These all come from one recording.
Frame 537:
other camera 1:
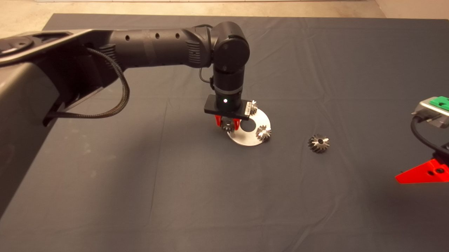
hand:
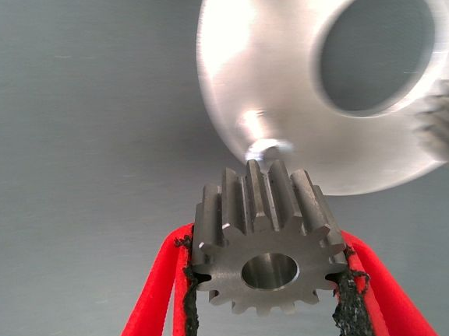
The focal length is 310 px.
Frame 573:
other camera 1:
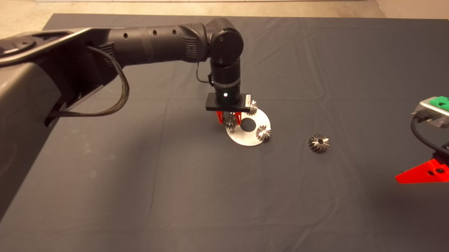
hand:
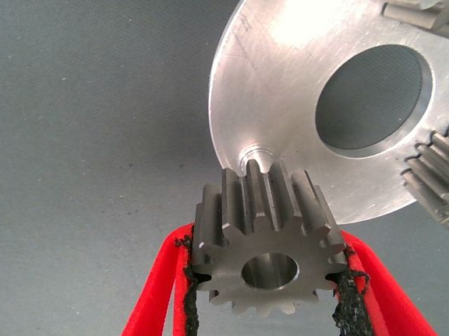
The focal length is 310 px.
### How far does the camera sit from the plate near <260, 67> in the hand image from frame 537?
Roughly 12.3 cm from the viewpoint.

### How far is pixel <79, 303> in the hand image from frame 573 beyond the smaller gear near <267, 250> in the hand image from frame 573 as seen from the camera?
Estimated 11.9 cm.

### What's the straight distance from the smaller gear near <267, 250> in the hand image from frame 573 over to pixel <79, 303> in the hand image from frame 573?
They're about 17.1 cm apart.

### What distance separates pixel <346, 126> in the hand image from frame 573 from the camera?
I'd estimate 14.1 cm.

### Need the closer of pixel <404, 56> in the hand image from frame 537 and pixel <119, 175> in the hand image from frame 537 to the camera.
Closer: pixel <404, 56> in the hand image from frame 537

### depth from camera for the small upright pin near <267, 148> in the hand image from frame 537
It's 13.8 cm away.

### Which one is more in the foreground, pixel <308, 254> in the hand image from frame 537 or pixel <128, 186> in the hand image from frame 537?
pixel <308, 254> in the hand image from frame 537

